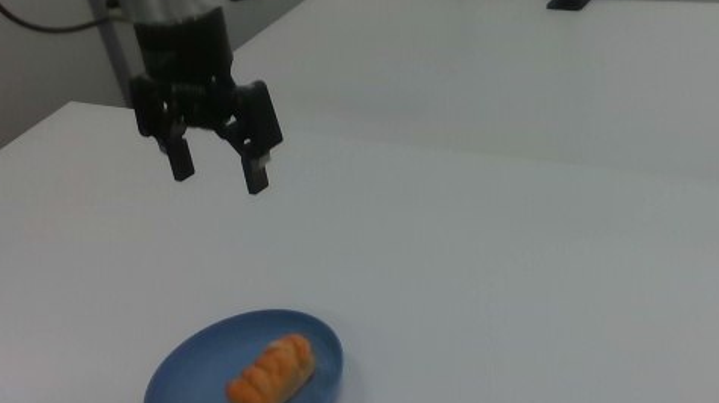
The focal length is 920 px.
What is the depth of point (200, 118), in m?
0.818
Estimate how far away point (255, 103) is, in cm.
78.6
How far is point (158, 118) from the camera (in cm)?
87.7
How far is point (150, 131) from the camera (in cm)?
86.0
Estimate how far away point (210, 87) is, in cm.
79.4
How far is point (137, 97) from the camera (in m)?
0.847
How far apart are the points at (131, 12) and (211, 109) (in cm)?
10.5
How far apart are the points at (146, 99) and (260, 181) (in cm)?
13.2
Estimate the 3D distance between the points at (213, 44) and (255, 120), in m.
0.073
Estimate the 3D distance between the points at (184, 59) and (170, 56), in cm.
1.1
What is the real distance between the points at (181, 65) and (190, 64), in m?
0.008
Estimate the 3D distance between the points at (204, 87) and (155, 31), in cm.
6.2
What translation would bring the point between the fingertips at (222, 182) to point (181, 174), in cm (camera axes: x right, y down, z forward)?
-4.2, -0.7, 1.3
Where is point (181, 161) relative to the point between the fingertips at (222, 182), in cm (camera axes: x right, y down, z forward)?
-4.1, -2.0, 1.1
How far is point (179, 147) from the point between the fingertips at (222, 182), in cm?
5.4
